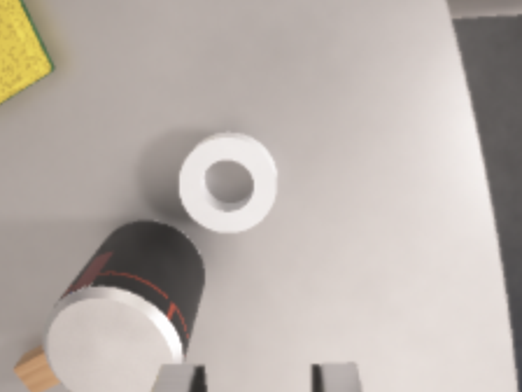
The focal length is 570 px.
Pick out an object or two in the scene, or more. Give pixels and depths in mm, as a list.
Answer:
- block [35,372]: 376 mm
- can [126,315]: 262 mm

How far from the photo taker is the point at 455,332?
38.3 cm

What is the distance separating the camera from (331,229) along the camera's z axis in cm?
36.4

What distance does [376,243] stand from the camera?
0.366m

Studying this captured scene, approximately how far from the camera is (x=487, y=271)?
36.9cm

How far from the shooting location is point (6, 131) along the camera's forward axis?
351 mm

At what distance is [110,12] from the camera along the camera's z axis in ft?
1.082

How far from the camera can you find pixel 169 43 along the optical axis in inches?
13.17

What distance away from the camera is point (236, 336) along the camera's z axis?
38.7 centimetres
